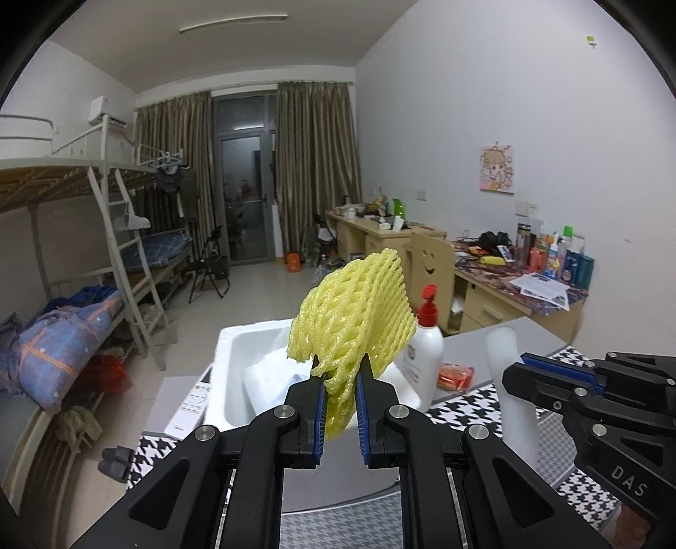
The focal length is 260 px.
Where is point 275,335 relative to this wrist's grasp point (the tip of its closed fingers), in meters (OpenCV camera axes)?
(-0.077, 0.015, 0.175)

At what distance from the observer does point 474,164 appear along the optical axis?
143.3cm

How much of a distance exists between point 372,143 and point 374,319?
3.410m

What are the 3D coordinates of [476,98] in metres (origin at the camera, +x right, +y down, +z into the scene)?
(0.911, -1.304, 1.182)

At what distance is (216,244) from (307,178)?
1534 mm

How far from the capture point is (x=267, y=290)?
2814mm

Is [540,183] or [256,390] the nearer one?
[256,390]

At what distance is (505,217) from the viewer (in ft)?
4.209

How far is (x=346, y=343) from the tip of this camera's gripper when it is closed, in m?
0.022

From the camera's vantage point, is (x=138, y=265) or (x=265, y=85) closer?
(x=138, y=265)

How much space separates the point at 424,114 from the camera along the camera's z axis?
1777 millimetres

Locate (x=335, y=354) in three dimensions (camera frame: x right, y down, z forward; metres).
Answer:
(-0.002, 0.026, 0.109)

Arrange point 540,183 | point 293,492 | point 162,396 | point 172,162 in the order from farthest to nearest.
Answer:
point 172,162
point 540,183
point 162,396
point 293,492

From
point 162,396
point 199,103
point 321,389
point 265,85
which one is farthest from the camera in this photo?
point 265,85

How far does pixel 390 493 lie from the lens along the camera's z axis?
24.0 centimetres

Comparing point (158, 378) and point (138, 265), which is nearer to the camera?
point (158, 378)

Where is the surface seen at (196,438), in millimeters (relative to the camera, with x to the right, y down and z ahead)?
(-44, 45, 62)

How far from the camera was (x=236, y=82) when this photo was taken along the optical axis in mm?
2546

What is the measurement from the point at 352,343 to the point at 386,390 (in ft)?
0.088

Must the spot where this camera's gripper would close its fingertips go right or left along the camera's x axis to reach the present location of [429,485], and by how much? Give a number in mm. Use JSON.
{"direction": "right", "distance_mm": 23}

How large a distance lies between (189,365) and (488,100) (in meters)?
2.691

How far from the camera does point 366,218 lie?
2.593m

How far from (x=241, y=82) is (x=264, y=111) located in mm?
617

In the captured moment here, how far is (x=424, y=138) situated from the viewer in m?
1.880

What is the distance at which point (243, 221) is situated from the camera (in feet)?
11.612

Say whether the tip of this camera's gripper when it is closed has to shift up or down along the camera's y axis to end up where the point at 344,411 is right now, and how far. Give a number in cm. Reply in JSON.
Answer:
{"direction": "down", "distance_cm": 1.9}

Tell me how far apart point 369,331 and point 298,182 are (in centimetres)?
363.2
